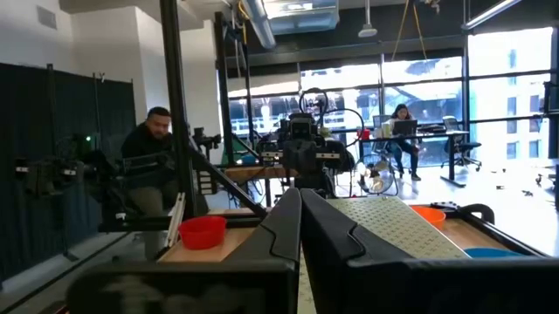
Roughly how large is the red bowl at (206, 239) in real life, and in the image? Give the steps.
Physical size ≈ 10.2 cm
Edges: (181, 236), (225, 229)
Apparent size = √((225 − 181)² + (236 − 229)²) = 45 px
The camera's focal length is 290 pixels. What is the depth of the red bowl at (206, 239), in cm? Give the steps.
Distance from the camera = focal length × physical size / apparent size = 290 × 10.2 / 45 = 65.7 cm
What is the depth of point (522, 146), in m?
4.312
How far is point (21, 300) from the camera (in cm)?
201.6
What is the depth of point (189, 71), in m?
4.356
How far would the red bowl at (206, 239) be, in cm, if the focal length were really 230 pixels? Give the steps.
Distance from the camera = focal length × physical size / apparent size = 230 × 10.2 / 45 = 52.1 cm
